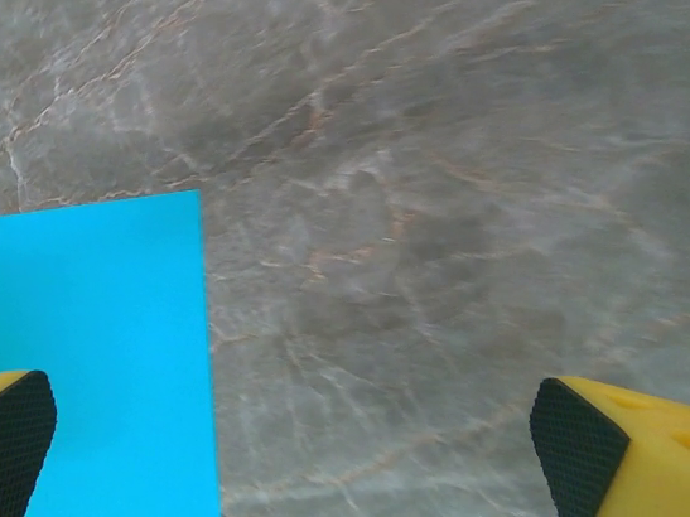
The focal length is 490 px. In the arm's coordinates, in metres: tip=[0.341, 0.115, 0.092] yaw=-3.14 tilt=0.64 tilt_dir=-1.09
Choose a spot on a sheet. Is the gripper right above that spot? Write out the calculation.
Sheet: pixel (46, 303)
Spot straight below the gripper: (365, 337)
Error right in the picture ≈ -0.131 m
Error up in the picture ≈ 0.007 m
Picture right, in the arm's axes = (cos(yaw), sin(yaw)) = (cos(-3.14), sin(-3.14)) = (-1.000, -0.002)
Picture up, in the arm's axes = (-sin(yaw), cos(yaw)) = (0.002, -1.000)
Move = error right × picture right + error up × picture up = -0.131 × (-1.000, -0.002) + 0.007 × (0.002, -1.000) = (0.131, -0.007) m
Target = tip + move = (0.341, 0.115) + (0.131, -0.007) = (0.472, 0.108) m
Distance to move = √(0.131² + (-0.007)²) = 0.131 m
Lined up (within 0.02 m)? 0.131 ≥ 0.02, so no
